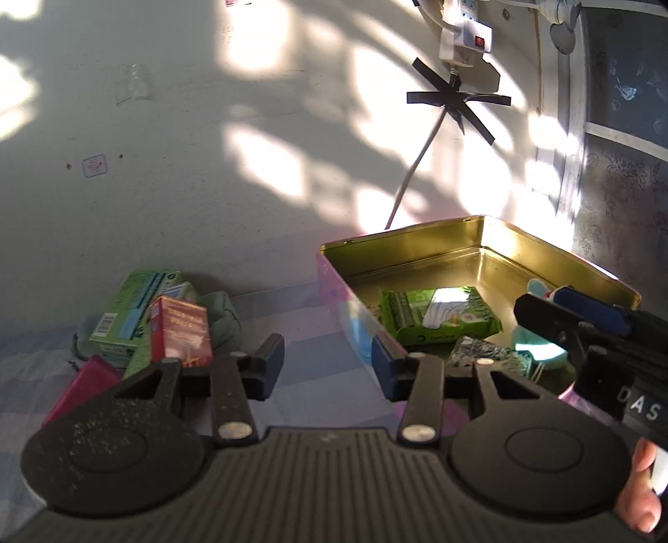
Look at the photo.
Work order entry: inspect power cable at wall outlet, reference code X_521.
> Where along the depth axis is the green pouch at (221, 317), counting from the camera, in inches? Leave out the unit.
12.3
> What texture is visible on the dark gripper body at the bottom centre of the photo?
The dark gripper body has a ribbed texture of parallel ridges.
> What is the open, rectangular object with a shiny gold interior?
A metal tin
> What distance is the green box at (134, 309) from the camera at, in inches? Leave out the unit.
11.8
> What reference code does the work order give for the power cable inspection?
X_521
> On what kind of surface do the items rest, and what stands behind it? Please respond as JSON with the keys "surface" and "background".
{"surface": "checked cloth", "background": "white wall"}
